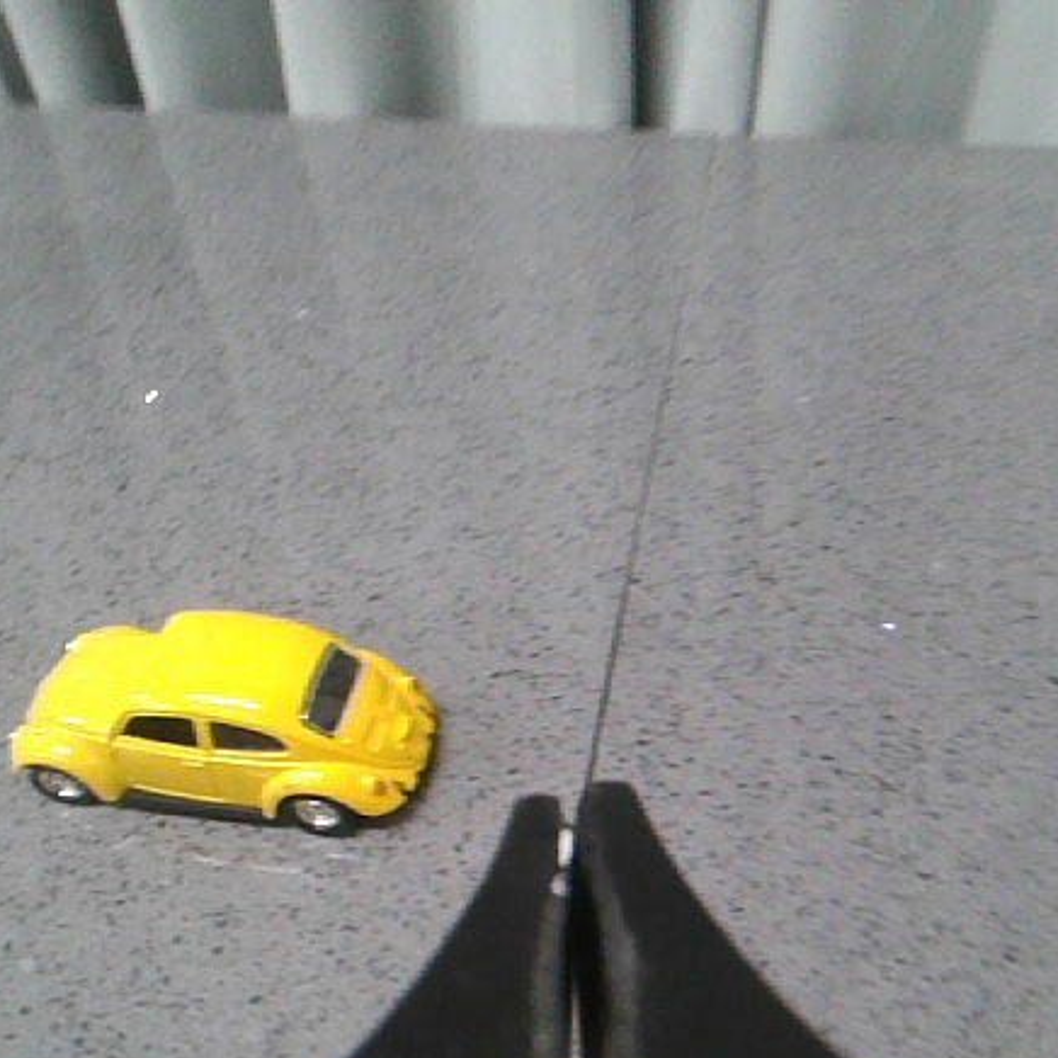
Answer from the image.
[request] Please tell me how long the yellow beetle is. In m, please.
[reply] It's 0.099 metres long.
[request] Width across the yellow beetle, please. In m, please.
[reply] Around 0.049 metres, I'd say.
